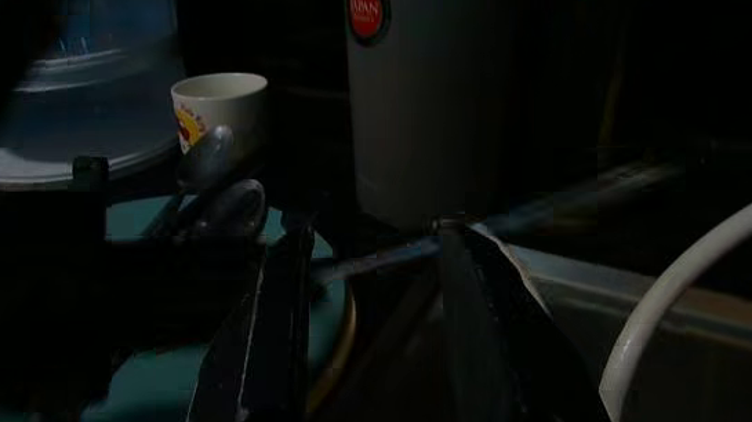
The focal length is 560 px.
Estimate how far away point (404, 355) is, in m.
0.330
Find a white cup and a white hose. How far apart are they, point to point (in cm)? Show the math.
White cup: pixel (214, 99), depth ≈ 47.9 cm
White hose: pixel (650, 317), depth ≈ 24.6 cm
Difference across the image ≈ 27.0 cm
Depth difference = 47.9 - 24.6 = 23.3 cm
Distance = sqrt(difference across the image^2 + depth difference^2) = sqrt(27.0^2 + 23.3^2) = 35.7 cm
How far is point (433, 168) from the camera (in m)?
0.397
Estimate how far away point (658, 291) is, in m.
0.250
